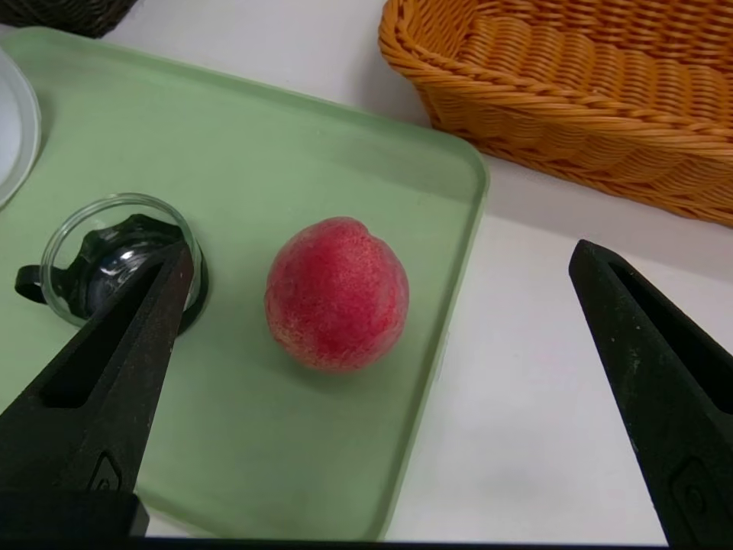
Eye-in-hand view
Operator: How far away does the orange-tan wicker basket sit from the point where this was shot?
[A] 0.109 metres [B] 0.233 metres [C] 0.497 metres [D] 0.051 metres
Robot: [B]
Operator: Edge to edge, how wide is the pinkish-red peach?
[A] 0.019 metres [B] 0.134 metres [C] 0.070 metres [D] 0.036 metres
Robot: [C]
